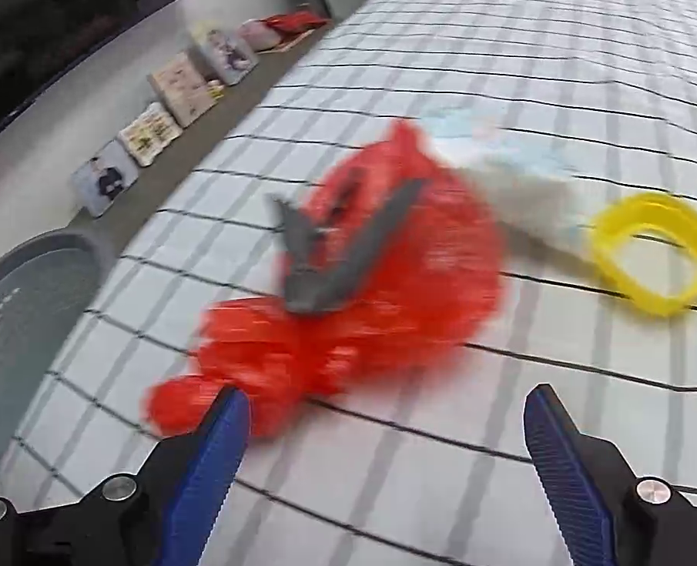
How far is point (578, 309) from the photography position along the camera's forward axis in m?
0.205

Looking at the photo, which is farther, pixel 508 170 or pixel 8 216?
pixel 8 216

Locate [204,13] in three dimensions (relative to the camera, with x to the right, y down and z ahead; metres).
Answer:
(-0.502, -0.902, 1.361)

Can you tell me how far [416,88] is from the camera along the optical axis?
0.379 metres

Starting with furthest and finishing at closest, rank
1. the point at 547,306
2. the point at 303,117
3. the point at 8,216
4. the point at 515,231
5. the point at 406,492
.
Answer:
1. the point at 8,216
2. the point at 303,117
3. the point at 515,231
4. the point at 547,306
5. the point at 406,492

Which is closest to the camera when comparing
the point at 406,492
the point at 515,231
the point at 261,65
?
the point at 406,492

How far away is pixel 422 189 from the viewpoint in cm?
16.9

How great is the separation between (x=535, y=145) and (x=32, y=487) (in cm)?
37.5

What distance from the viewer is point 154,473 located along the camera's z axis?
0.080 m

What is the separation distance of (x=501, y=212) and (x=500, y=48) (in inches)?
12.07

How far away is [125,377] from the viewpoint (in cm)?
23.2

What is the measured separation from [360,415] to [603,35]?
1.596 feet

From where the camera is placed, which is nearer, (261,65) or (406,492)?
(406,492)

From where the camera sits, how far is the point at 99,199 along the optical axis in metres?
1.025

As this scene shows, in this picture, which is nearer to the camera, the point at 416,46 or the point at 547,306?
the point at 547,306

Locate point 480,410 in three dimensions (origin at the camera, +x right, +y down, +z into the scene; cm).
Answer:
(5.3, 5.3, 18.4)

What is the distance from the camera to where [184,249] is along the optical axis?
11.42 inches

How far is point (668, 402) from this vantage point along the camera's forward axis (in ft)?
0.535

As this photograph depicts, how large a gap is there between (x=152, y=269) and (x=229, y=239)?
5.4 centimetres

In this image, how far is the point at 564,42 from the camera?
1.360 feet

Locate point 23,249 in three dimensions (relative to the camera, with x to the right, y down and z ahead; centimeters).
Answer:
(-33.5, -3.4, 40.2)

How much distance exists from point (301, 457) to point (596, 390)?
12.7 cm

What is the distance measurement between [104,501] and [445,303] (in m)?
0.125
